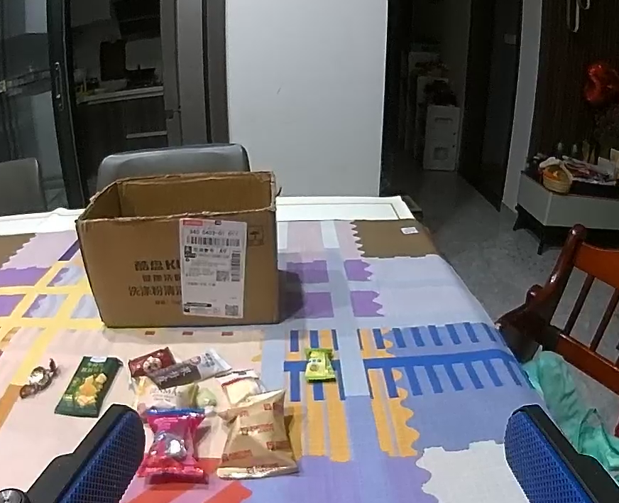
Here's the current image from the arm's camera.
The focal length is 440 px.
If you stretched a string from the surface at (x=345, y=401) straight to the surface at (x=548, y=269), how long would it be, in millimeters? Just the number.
2168
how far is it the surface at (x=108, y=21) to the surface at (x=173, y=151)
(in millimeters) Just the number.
3339
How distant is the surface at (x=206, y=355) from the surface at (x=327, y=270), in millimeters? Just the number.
260
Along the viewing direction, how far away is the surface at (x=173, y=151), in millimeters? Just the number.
974
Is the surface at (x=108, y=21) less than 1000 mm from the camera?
No
